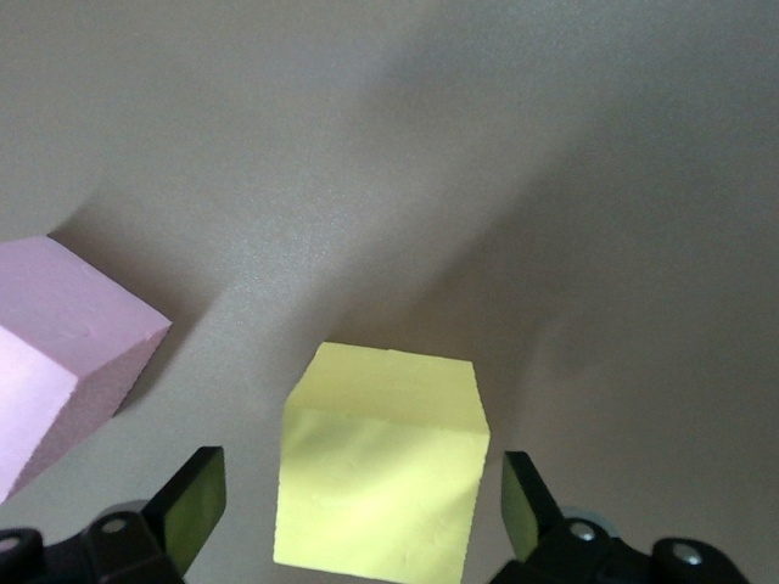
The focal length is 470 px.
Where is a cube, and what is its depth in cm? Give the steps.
Position in the image: (385, 432)
Edge pixels: (282, 450), (479, 478)
Span in pixels = sqrt((479 - 282)**2 + (478 - 450)**2) = 199 px
Actual span ~ 6.1 cm
Distance = focal length * actual span / span in pixels = 470 * 6.1 / 199 = 14.4 cm
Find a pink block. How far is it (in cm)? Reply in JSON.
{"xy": [79, 337], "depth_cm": 15.9}
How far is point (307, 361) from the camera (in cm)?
20.2
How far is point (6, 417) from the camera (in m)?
0.150
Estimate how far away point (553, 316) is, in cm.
19.2
